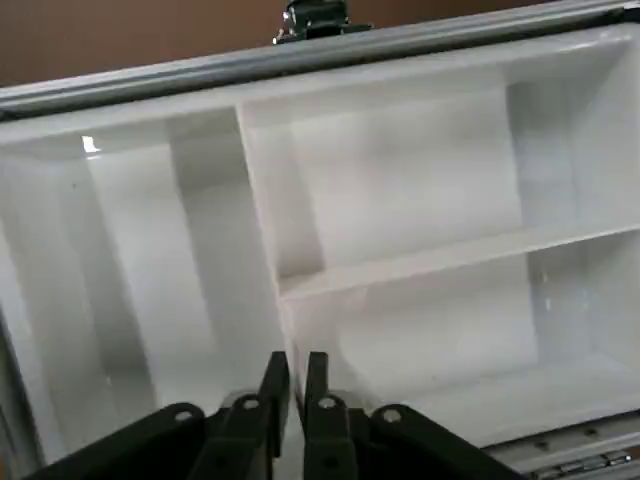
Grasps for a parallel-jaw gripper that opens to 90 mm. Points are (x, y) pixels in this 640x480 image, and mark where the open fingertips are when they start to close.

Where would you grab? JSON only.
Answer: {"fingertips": [[251, 307], [321, 285]]}

